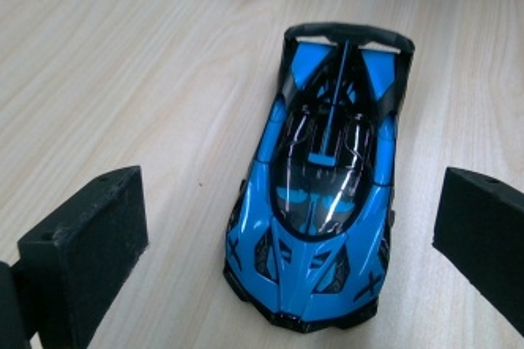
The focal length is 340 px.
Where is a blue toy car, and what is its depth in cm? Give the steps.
Pixel: (308, 232)
Edge pixels: (249, 168), (392, 185)
Apparent span = √((392 − 249)² + (185 − 168)²) = 144 px
Real span ≈ 6.3 cm
Distance = focal length × real span / apparent span = 340 × 6.3 / 144 = 14.9 cm
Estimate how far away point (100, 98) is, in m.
0.220
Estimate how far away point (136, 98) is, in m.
0.216
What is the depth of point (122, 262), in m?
0.081
